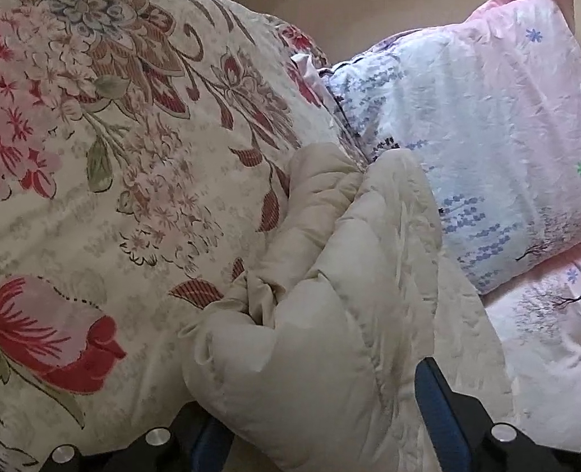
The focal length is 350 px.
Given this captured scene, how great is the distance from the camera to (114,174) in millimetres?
117

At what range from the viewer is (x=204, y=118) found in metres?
0.185

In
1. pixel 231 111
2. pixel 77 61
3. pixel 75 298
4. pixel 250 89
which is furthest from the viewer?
pixel 250 89

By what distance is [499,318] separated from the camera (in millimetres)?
432

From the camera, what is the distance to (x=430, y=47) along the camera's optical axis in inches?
14.02

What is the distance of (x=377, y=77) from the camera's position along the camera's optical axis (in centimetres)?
38.1

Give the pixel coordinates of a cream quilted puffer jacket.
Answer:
(334, 330)

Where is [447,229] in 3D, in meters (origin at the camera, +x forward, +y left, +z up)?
(0.407, -0.198, 0.012)

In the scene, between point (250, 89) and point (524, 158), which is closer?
point (250, 89)

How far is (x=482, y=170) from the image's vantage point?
0.379 meters

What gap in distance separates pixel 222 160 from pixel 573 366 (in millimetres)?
620

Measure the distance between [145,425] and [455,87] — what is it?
17.19 inches

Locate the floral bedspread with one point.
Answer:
(26,138)

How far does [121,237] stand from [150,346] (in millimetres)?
38

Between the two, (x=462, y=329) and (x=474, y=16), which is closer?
(x=462, y=329)

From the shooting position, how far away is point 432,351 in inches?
6.12

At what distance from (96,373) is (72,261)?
0.112 feet

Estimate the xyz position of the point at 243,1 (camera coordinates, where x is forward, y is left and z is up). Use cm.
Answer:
(52.9, 9.9, 43.3)

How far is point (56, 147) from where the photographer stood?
9.7 cm
